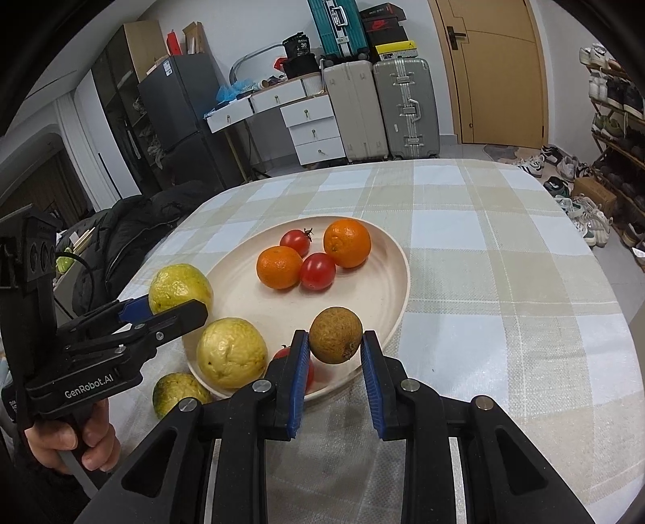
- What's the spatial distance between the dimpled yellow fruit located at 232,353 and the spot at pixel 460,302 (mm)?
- Approximately 163 millimeters
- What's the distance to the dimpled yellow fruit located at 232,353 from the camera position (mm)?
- Approximately 132 millimeters
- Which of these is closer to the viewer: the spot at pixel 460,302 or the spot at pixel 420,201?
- The spot at pixel 460,302
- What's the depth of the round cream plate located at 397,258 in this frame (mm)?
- Approximately 191 millimeters
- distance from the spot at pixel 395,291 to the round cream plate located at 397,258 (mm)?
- Approximately 28 millimeters
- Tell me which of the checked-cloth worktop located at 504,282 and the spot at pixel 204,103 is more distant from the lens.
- The spot at pixel 204,103
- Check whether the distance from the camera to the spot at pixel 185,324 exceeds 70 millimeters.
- Yes
